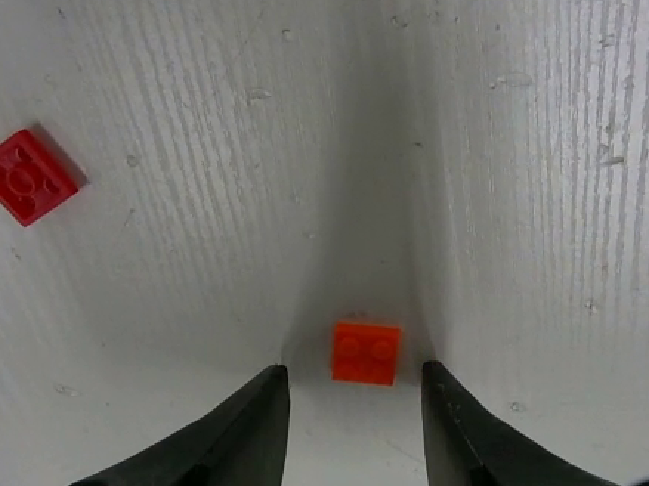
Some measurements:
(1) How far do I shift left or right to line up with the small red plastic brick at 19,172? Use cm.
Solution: 7.1 centimetres to the left
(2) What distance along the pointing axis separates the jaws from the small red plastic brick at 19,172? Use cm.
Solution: 2.1 centimetres
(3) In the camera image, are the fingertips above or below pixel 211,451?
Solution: above
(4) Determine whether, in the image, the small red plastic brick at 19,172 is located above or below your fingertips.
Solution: above
